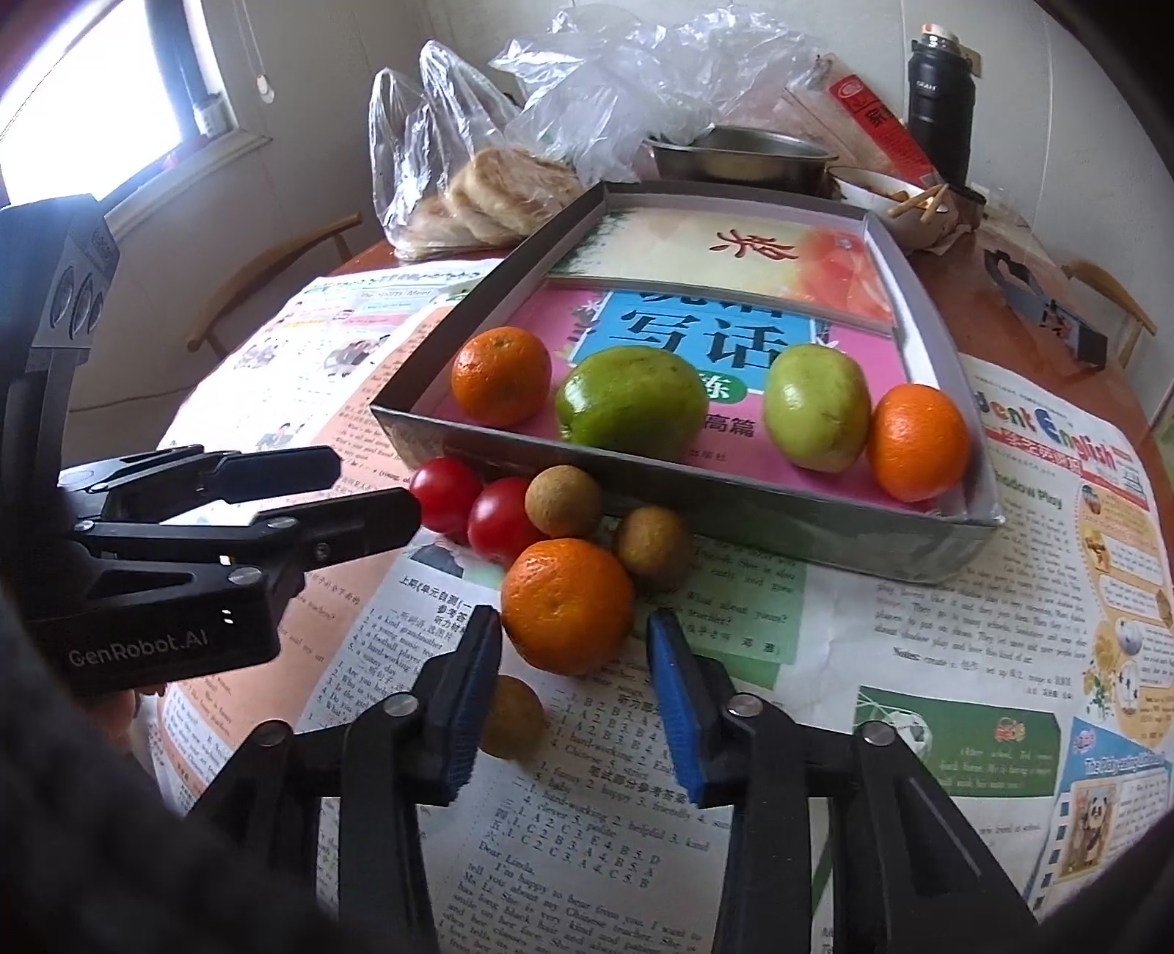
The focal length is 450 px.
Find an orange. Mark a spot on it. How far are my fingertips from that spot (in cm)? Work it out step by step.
Where the fingertips would meet: at (582, 626), depth ≈ 12.9 cm
Orange: at (569, 594), depth ≈ 11.2 cm
Ahead = object depth - fingertip depth = 11.2 - 12.9 = -1.7 cm
Right of the fingertips ≈ -0.3 cm
Down from the fingertips ≈ -1.3 cm
Total distance = √(ahead² + right² + down²) = √((-1.7)² + (-0.3)² + (-1.3)²) = 2.2 cm
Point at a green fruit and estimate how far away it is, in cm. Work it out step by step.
Location: (633, 398)
Edge pixels: (561, 386), (707, 412)
Size in pixels = √((707 - 561)² + (412 - 386)²) = 148 px
Actual size ≈ 4.8 cm
Depth = focal length × actual size / size in pixels = 450 × 4.8 / 148 = 14.6 cm
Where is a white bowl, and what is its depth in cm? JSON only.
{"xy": [858, 190], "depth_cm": 23.7}
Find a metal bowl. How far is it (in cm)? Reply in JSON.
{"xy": [731, 153], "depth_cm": 26.0}
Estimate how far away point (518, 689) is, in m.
0.11
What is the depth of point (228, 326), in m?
0.70
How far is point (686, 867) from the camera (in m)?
0.09
